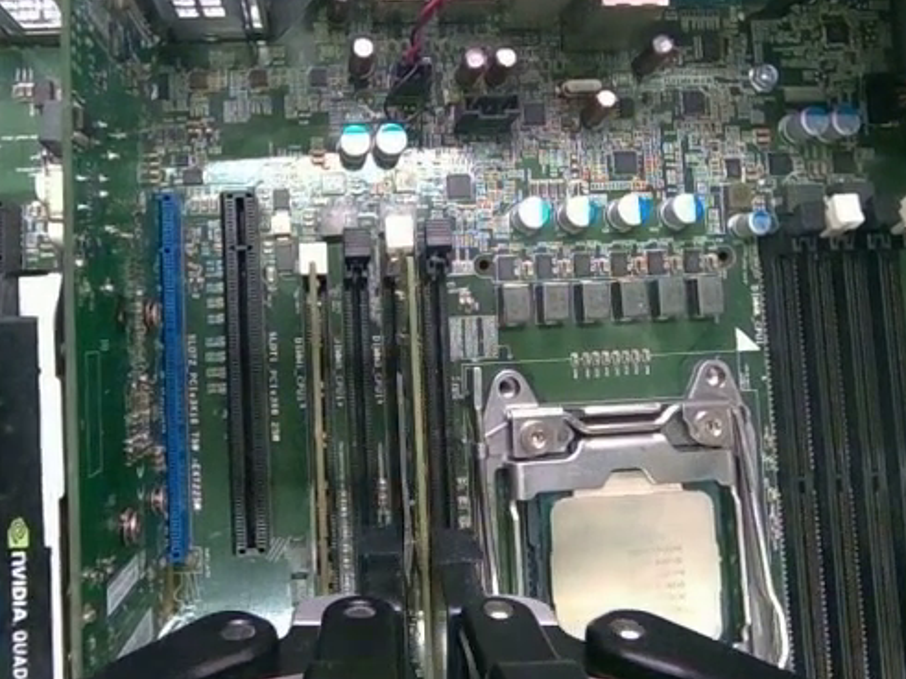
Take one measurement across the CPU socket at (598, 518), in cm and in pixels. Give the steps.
Actual size ≈ 7.5 cm
Edges: (476, 524), (762, 511)
Size in pixels = √((762 - 476)² + (524 - 511)²) = 286 px
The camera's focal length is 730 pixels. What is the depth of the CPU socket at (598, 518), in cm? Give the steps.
Depth = focal length · actual size / size in pixels = 730 · 7.5 / 286 = 19.1 cm
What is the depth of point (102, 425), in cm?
12.8
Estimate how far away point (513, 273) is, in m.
0.194
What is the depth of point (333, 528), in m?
0.183
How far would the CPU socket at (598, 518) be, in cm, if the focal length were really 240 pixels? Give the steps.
Depth = focal length · actual size / size in pixels = 240 · 7.5 / 286 = 6.3 cm
